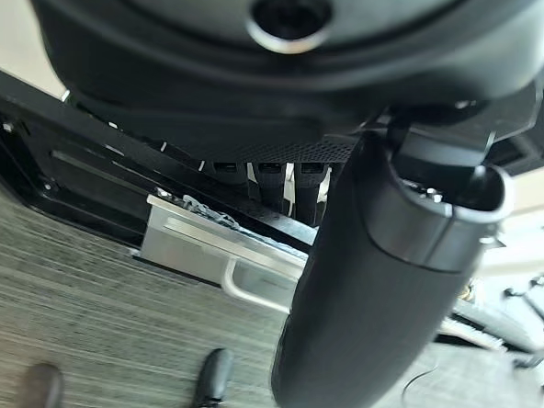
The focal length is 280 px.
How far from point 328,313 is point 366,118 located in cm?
4.9

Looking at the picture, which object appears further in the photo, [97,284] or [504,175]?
[97,284]

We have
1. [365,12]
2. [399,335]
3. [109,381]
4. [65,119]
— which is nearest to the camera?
[365,12]

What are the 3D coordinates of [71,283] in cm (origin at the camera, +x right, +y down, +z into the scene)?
(-41.5, 16.7, 60.6)

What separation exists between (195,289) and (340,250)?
70.5 centimetres

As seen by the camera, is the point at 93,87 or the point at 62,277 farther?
the point at 62,277

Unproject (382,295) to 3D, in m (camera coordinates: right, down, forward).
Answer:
(0.026, 0.021, 0.062)

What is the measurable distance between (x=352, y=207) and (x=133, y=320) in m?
0.71

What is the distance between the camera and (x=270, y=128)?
0.07 metres

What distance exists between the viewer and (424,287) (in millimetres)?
58

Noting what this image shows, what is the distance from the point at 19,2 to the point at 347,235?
0.955 ft

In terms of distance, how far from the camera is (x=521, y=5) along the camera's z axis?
0.131 ft

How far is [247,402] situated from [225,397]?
61 mm

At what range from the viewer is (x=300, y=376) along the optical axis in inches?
3.20

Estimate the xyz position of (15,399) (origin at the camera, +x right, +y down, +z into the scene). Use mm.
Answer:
(-477, 363, 526)

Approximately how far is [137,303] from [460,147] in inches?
28.58

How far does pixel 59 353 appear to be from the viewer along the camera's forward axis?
0.57 metres

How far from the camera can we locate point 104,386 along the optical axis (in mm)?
591

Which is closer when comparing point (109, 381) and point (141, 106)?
point (141, 106)

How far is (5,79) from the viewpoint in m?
0.14

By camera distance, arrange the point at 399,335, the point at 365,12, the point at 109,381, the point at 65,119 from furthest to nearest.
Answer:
the point at 109,381, the point at 65,119, the point at 399,335, the point at 365,12

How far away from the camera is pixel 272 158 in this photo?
89 mm

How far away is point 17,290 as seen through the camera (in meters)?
0.57
